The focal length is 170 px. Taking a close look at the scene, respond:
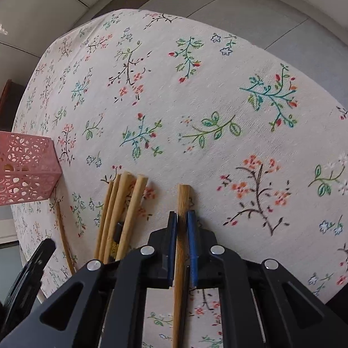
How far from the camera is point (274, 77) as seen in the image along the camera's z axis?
0.321ft

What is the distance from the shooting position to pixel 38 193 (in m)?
0.184

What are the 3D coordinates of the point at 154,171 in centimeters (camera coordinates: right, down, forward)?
(-1.5, -0.2, 13.6)

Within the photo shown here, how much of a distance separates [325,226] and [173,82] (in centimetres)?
16.4

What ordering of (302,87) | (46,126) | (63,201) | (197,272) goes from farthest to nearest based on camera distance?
(46,126) > (63,201) > (302,87) > (197,272)

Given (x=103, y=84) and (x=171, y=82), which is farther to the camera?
(x=103, y=84)

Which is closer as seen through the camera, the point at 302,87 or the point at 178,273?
the point at 302,87

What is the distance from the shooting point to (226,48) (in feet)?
0.366

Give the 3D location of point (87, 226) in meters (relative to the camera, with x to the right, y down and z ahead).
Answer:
(-0.098, 0.059, 0.170)

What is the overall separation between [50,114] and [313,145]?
32.8cm

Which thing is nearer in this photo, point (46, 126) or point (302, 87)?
point (302, 87)

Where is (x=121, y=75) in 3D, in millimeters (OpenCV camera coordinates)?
(-57, -103, 154)

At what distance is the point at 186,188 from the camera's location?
4.81 inches

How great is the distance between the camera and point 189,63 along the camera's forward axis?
125 mm

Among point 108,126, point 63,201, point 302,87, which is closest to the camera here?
point 302,87

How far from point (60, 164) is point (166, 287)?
208 millimetres

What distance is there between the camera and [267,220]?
0.102 metres

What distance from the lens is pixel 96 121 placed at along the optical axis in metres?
0.165

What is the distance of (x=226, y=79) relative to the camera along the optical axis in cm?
11.3

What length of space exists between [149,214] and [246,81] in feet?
0.424

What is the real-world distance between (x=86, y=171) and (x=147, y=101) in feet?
0.323

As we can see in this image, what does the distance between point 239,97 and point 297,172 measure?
67 mm

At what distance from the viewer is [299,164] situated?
0.307 feet
